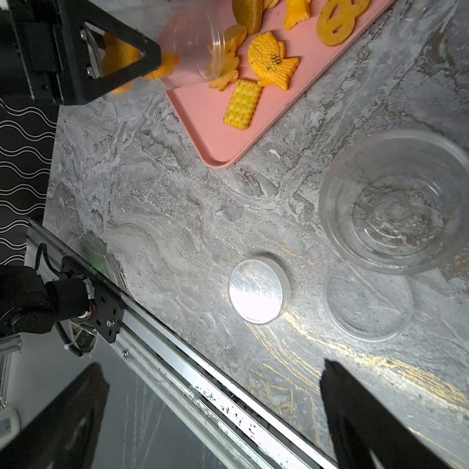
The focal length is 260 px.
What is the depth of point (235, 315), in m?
0.30
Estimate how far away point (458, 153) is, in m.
0.19
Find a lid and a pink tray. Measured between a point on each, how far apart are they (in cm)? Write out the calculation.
Lid: at (369, 298), depth ~ 22.5 cm
Pink tray: at (199, 103), depth ~ 33.2 cm
Gap in the image plane ~ 25.5 cm
Depth gap = 33.2 - 22.5 = 10.7 cm
Total distance = sqrt(gap in the image plane**2 + depth gap**2) = sqrt(25.5**2 + 10.7**2) = 27.7 cm
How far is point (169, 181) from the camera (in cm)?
36.7
